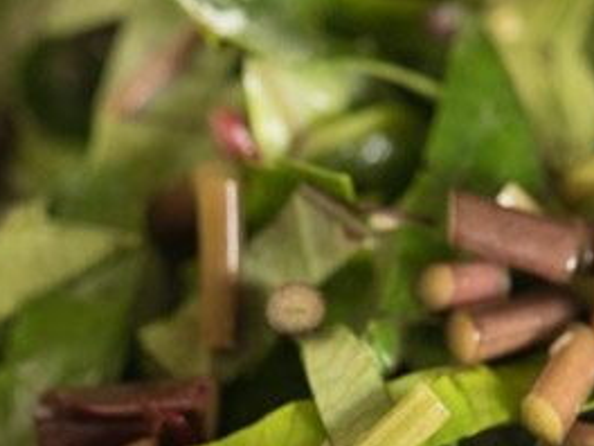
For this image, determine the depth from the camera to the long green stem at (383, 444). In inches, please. 11.8 inches
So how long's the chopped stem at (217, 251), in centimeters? 2.1 centimeters
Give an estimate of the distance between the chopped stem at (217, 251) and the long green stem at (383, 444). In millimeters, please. 38 millimeters
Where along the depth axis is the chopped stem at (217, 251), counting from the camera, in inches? 12.8 inches
